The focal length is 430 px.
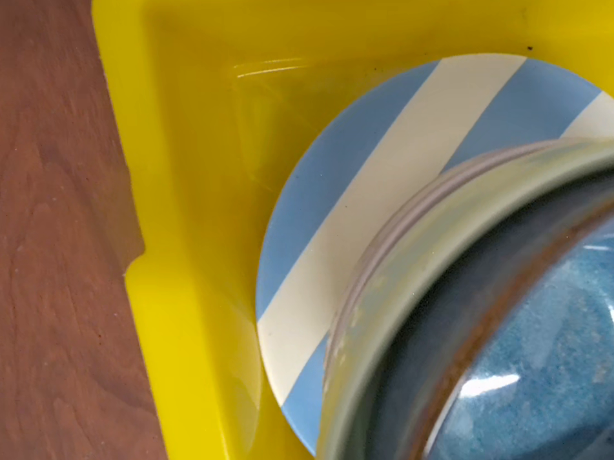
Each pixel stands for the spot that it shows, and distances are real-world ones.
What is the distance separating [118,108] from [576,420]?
166 millimetres

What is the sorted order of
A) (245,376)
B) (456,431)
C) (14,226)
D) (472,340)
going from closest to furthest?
1. (472,340)
2. (456,431)
3. (245,376)
4. (14,226)

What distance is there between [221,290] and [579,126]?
0.526 feet

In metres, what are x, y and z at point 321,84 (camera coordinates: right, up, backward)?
(0.009, 0.067, -0.220)

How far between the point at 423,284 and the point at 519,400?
0.241 feet

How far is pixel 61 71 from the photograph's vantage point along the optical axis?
0.774ft

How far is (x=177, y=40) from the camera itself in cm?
15.9

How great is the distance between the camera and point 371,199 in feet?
0.599

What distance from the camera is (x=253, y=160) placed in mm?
226

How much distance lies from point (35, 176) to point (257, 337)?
13.7 cm

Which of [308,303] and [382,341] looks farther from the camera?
[308,303]

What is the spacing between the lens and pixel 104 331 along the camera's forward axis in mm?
252

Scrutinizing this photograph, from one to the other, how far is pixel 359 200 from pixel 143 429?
0.174 m

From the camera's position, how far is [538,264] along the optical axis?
0.069 meters

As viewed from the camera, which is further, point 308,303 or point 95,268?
point 95,268

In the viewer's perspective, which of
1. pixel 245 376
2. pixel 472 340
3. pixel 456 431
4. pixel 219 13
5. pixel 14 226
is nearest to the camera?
pixel 472 340

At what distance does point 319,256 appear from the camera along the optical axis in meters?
0.186

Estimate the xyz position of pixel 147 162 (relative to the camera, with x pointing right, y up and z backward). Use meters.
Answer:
(-0.044, 0.018, -0.140)

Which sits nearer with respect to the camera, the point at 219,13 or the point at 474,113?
the point at 219,13

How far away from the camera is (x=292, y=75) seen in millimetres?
220

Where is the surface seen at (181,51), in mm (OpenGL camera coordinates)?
(-41, 57, -164)

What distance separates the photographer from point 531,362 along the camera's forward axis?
0.408ft

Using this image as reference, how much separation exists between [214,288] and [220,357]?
0.071 feet
